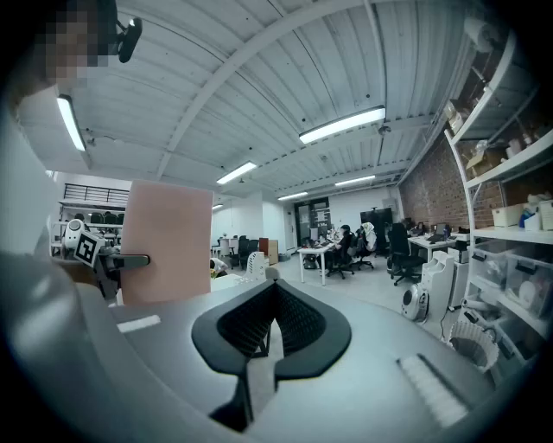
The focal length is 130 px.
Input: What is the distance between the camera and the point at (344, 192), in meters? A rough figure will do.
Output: 5.05 meters
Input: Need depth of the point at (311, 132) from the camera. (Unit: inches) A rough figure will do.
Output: 63 inches
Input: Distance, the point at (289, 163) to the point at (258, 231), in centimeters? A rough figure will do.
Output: 281 centimeters
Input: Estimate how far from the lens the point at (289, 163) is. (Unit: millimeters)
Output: 2764 millimeters
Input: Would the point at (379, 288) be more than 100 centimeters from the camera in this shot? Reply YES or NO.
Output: YES
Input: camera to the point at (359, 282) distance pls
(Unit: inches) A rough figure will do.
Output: 91 inches
